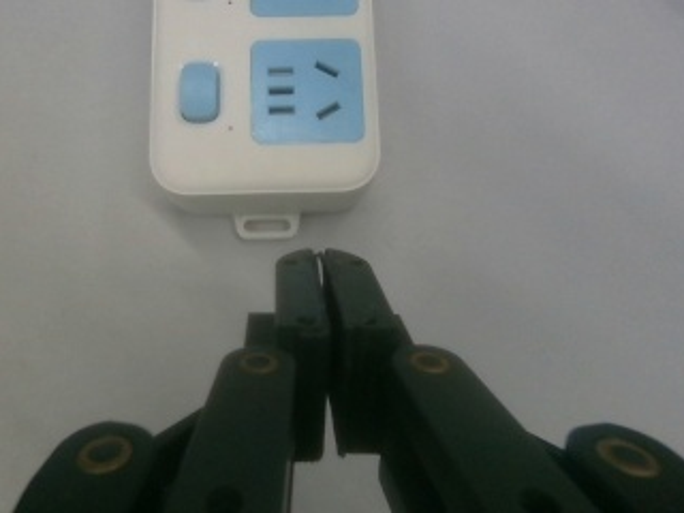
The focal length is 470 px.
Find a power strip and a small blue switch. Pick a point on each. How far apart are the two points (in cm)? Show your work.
Power strip: pixel (263, 120), depth ≈ 14.2 cm
Small blue switch: pixel (199, 84), depth ≈ 14.4 cm
Difference across the image ≈ 2.3 cm
Depth difference = 14.4 - 14.2 = 0.2 cm
Distance = √(difference across the image² + depth difference²) = √(2.3² + 0.2²) = 2.3 cm
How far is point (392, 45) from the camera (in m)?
0.178
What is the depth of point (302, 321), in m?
0.079
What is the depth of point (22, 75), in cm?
17.6
